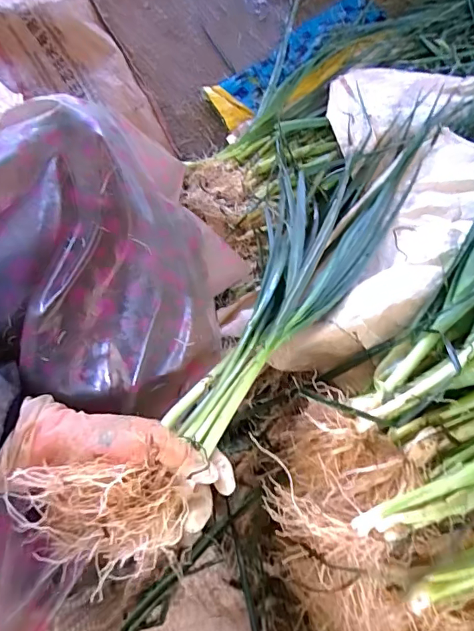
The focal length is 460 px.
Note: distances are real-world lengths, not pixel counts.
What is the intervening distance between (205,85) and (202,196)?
0.295m

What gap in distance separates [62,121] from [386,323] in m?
0.402

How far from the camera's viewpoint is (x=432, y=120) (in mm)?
762

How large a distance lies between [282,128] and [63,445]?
0.682 m

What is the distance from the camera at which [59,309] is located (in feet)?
1.250

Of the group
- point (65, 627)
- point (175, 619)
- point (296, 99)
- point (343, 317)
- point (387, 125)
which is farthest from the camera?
point (296, 99)

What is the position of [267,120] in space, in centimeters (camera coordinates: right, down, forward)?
(5.8, -37.8, 83.9)

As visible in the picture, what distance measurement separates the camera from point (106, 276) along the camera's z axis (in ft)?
1.240

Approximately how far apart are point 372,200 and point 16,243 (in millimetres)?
518

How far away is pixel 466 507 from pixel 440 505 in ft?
0.073

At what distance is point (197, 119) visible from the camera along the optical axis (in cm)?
85.9

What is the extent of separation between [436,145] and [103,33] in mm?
641

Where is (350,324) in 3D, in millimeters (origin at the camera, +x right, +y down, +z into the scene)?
(131, 6, 537)

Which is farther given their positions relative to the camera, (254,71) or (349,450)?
(254,71)

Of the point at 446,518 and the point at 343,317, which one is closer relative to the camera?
the point at 446,518

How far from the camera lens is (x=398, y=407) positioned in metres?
0.449

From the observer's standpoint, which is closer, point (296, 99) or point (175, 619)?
point (175, 619)

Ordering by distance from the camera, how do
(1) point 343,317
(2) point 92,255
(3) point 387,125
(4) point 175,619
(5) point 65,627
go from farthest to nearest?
(3) point 387,125, (4) point 175,619, (1) point 343,317, (5) point 65,627, (2) point 92,255

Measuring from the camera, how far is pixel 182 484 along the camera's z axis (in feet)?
1.177

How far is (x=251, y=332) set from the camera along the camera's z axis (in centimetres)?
48.4

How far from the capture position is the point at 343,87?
0.826 metres

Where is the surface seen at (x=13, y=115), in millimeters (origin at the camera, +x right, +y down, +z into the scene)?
(-196, -178, 385)

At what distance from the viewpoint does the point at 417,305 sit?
54.8 cm
